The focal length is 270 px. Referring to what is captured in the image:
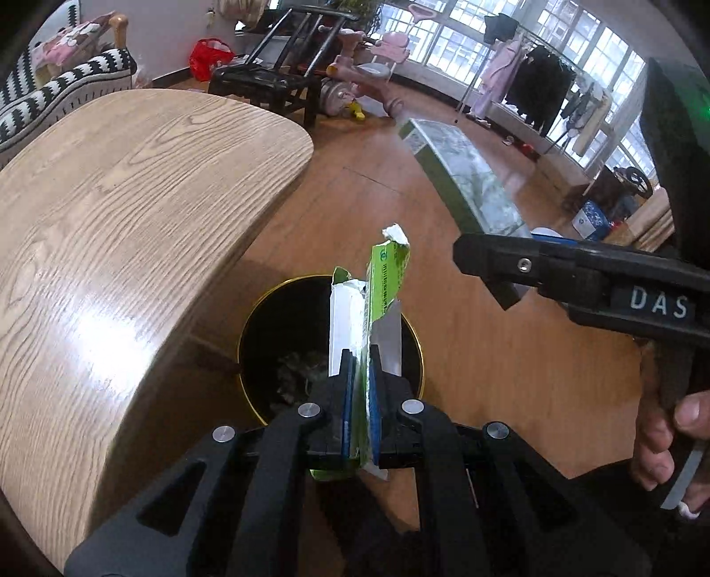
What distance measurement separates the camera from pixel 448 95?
2.318 meters

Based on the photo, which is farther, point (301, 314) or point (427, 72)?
point (427, 72)

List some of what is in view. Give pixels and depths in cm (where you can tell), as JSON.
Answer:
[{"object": "flattened green-and-white wrapper", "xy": [382, 284], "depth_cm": 12.2}, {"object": "round black bin", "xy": [249, 351], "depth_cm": 32.5}, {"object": "wood-grain table", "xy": [111, 213]}]

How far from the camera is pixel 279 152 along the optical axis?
212mm

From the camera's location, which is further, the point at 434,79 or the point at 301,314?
the point at 434,79

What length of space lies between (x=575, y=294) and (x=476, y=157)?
0.292 feet

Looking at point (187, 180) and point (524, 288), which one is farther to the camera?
point (187, 180)

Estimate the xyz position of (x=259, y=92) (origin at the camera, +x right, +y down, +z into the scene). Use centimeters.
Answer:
(-36.4, -73.7, 78.4)

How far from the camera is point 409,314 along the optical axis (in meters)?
0.707

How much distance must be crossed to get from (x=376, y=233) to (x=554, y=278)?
0.778m

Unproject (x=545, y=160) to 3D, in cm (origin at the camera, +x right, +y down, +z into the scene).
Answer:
(160.1, -108.8, 170.7)

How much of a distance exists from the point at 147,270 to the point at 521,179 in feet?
7.306

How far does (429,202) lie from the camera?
1042 millimetres

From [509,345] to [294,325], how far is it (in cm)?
67.7

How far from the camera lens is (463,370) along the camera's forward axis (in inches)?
26.00

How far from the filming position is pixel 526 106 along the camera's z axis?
160.7 cm

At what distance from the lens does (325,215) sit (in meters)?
0.817

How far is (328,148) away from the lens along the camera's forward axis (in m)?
1.047
